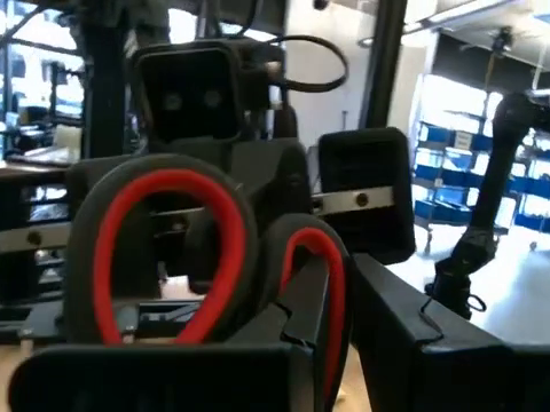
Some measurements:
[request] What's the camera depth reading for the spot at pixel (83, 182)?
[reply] Roughly 0.172 m
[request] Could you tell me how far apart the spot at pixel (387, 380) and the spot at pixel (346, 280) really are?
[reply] Roughly 0.034 m
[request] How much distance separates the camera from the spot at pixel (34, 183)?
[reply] Roughly 0.179 m
